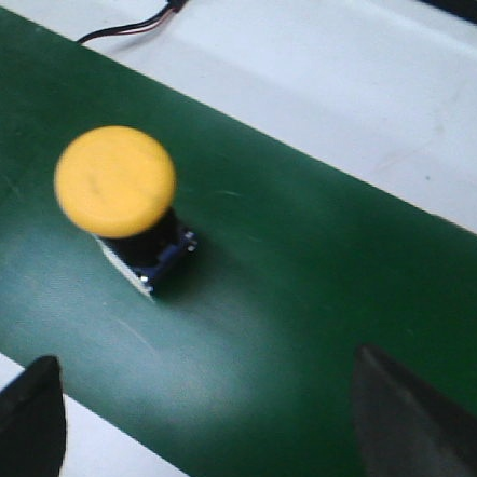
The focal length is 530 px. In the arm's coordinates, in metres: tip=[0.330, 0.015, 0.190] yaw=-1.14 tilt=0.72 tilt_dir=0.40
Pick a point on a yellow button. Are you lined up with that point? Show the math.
Yellow button: pixel (113, 173)
Where the gripper would land if lowered straight down: (210, 417)
Gap right in the picture ≈ -0.028 m
Gap up in the picture ≈ 0.061 m
Picture right, in the arm's axes = (cos(yaw), sin(yaw)) = (cos(-1.14), sin(-1.14)) = (0.418, -0.909)
Picture up, in the arm's axes = (-sin(yaw), cos(yaw)) = (0.909, 0.418)
Move = gap right × picture right + gap up × picture up = -0.028 × (0.418, -0.909) + 0.061 × (0.909, 0.418) = (0.044, 0.051) m
Goal = tip + move = (0.330, 0.015) + (0.044, 0.051) = (0.374, 0.066) m
Distance to move = √(0.044² + 0.051²) = 0.067 m
Lined up (within 0.02 m)? 0.067 ≥ 0.02, so no
